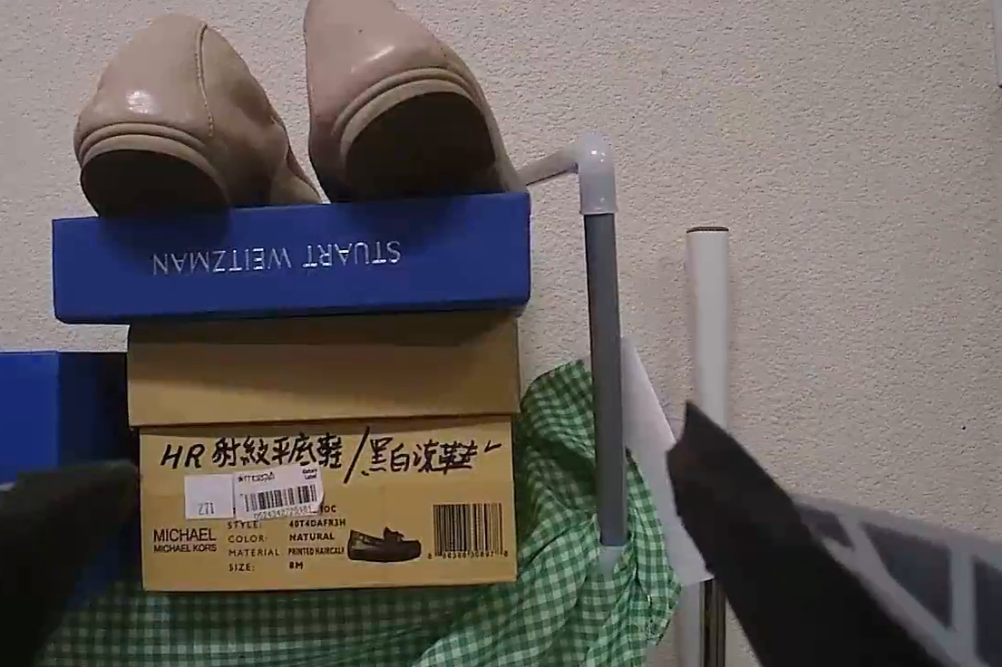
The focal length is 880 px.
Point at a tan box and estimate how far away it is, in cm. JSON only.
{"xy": [373, 427], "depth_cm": 32.4}
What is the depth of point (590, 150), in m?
0.374
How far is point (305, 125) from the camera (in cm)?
66.4
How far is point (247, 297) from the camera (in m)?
0.298
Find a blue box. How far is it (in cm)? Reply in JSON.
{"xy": [373, 252], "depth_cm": 29.2}
